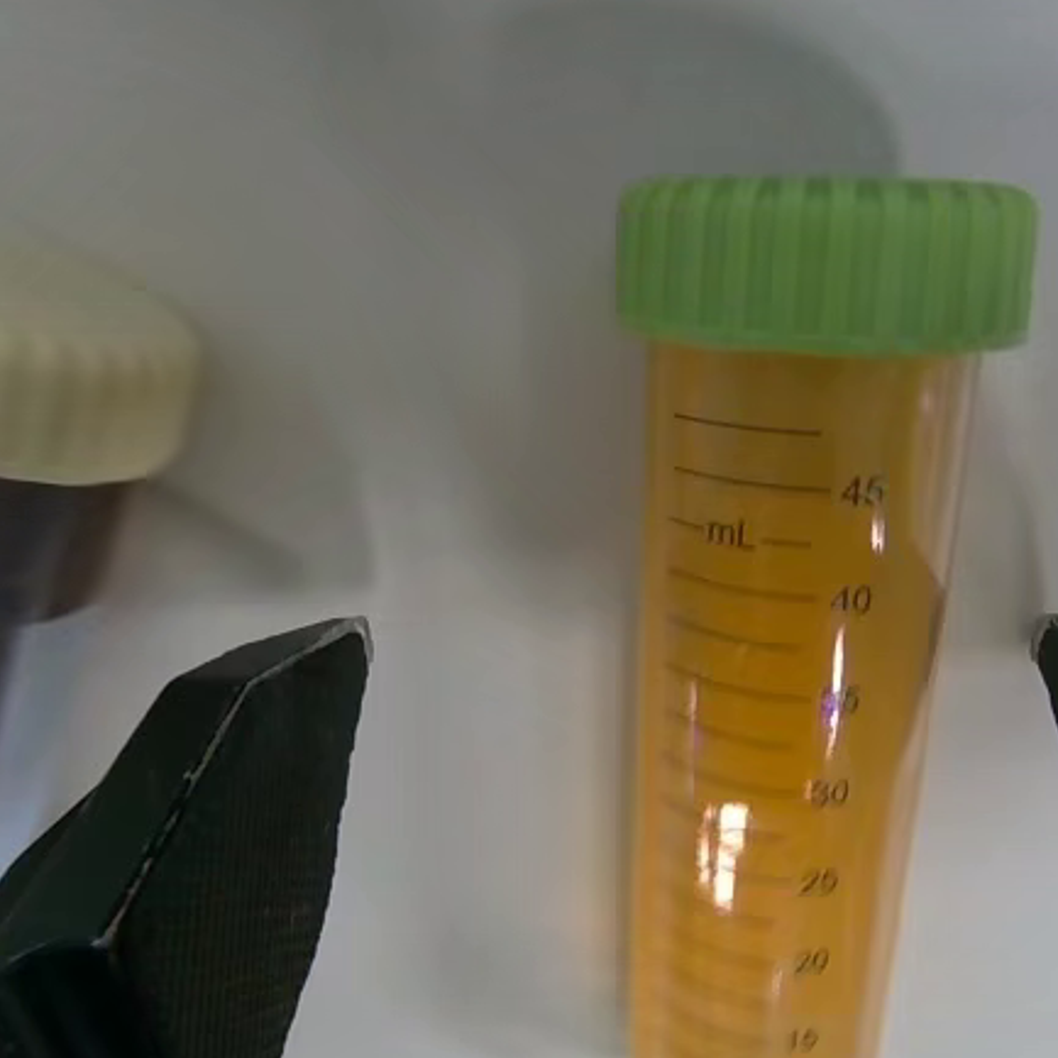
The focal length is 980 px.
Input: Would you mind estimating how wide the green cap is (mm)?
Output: 14
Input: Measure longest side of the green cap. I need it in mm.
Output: 35
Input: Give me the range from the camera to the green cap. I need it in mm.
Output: 78
